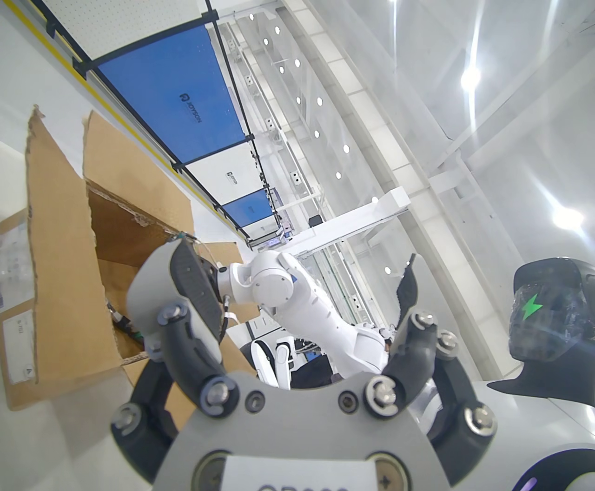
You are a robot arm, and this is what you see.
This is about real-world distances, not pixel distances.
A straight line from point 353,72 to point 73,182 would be 6720mm long.
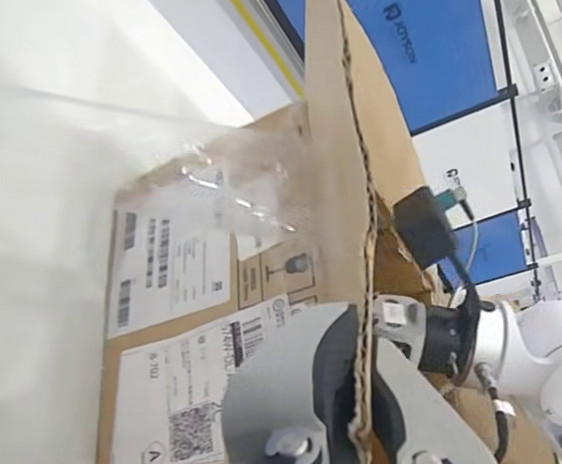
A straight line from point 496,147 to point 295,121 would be 3520mm long.
